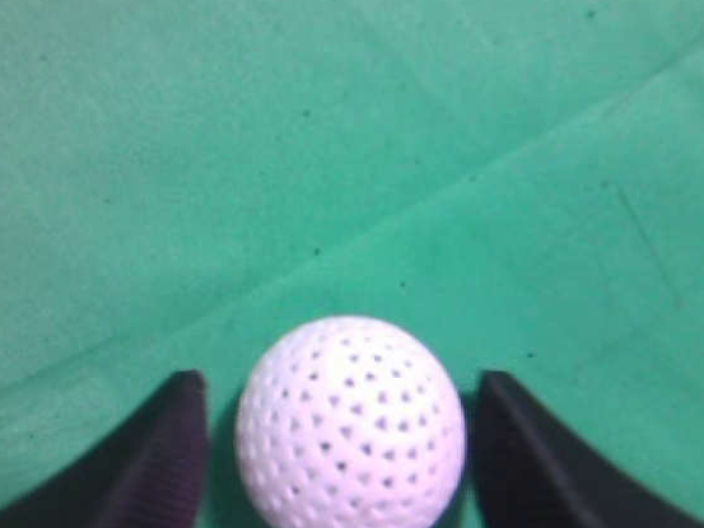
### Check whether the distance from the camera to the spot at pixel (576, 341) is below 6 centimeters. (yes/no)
no

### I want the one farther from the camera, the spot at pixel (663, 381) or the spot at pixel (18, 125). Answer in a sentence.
Between the spot at pixel (663, 381) and the spot at pixel (18, 125), the one lying at greater depth is the spot at pixel (663, 381).

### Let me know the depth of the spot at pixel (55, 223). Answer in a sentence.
The depth of the spot at pixel (55, 223) is 13.2 centimeters.

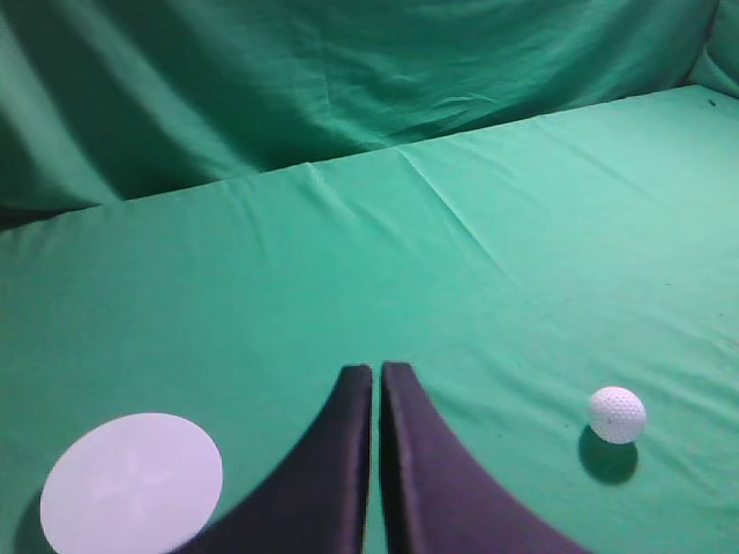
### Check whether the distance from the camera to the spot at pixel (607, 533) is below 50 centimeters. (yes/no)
yes

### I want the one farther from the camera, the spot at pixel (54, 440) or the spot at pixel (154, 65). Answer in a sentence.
Between the spot at pixel (54, 440) and the spot at pixel (154, 65), the one lying at greater depth is the spot at pixel (154, 65).

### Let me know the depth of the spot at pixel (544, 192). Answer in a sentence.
The depth of the spot at pixel (544, 192) is 69.9 centimeters.

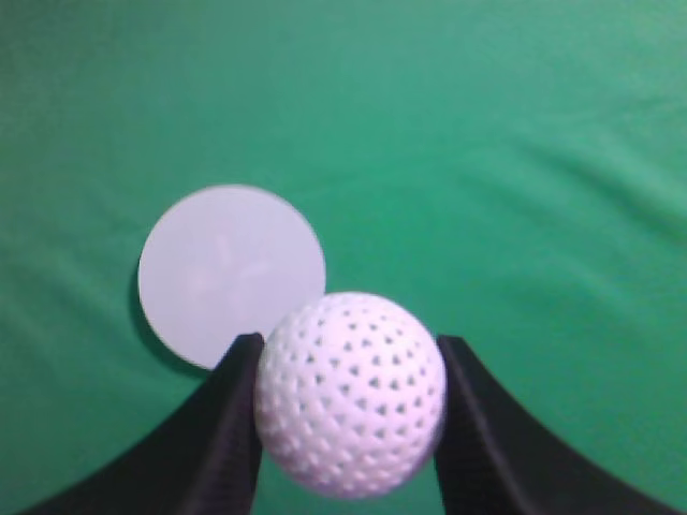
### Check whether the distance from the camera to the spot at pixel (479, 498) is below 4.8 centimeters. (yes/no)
no

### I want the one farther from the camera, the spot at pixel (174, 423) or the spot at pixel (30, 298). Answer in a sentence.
Between the spot at pixel (174, 423) and the spot at pixel (30, 298), the one lying at greater depth is the spot at pixel (30, 298).

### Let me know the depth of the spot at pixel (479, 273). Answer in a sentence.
The depth of the spot at pixel (479, 273) is 30.4 centimeters.

